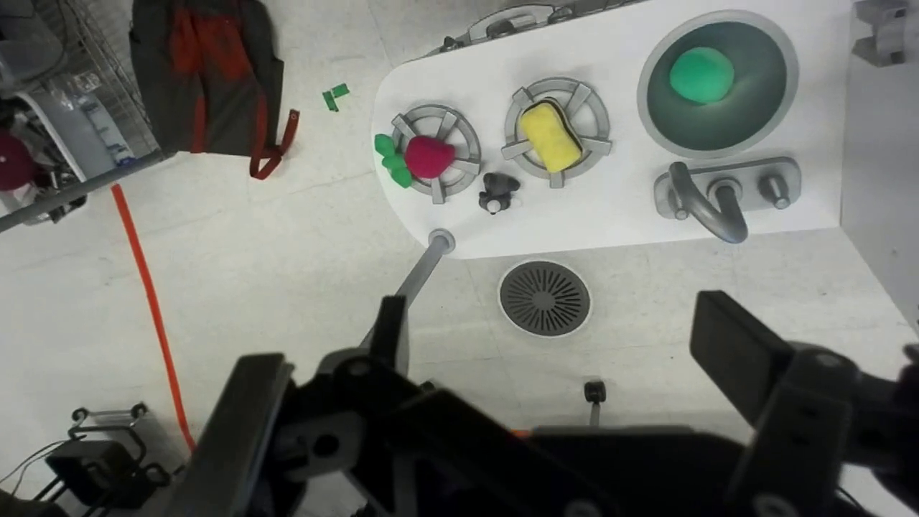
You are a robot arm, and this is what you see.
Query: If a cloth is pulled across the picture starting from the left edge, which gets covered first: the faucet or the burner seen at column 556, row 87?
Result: The burner.
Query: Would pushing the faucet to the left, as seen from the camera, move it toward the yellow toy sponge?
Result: Yes.
